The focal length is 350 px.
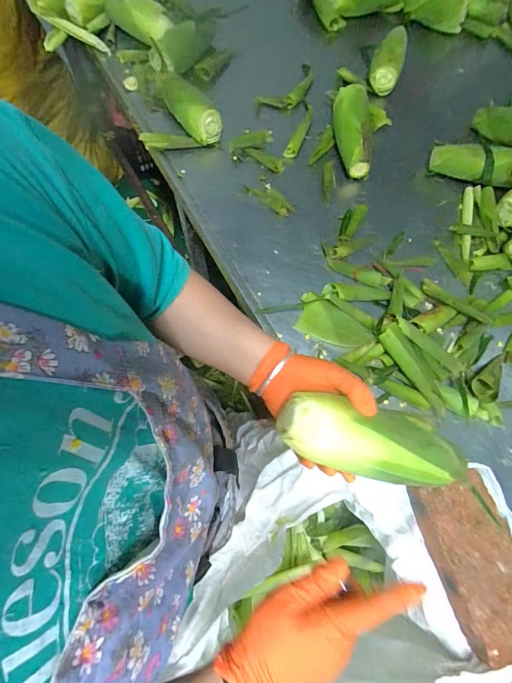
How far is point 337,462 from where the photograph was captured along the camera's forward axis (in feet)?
1.130

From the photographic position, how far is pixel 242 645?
0.303 meters

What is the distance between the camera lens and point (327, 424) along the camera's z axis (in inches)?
13.31

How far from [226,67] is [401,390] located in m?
0.976

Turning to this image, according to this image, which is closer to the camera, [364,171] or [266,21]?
[364,171]

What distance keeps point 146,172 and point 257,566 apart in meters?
0.804

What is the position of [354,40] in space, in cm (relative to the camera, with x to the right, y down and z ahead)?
(26.5, -81.2, 94.5)

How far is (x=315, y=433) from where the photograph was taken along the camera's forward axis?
0.336 metres

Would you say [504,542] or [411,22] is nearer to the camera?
[504,542]

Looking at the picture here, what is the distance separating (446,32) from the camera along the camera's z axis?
907 millimetres

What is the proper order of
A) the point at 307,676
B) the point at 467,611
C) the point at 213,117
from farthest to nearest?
the point at 213,117 > the point at 467,611 > the point at 307,676

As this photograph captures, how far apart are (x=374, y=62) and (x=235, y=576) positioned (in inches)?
42.60

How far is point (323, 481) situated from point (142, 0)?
1170 millimetres

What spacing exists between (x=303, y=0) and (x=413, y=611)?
4.456 feet

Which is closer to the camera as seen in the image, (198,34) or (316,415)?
(316,415)

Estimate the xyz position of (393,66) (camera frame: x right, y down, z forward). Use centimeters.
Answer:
(31.2, -62.4, 79.4)

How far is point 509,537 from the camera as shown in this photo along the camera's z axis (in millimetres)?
491

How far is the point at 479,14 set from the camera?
886 millimetres

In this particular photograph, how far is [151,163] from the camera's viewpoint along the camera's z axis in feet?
2.525

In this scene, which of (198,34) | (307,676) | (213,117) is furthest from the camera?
(198,34)

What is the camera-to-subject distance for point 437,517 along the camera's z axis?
50.7cm

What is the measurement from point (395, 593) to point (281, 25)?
121.5 cm

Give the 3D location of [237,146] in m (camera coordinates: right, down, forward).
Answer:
(-0.039, -0.402, 0.724)
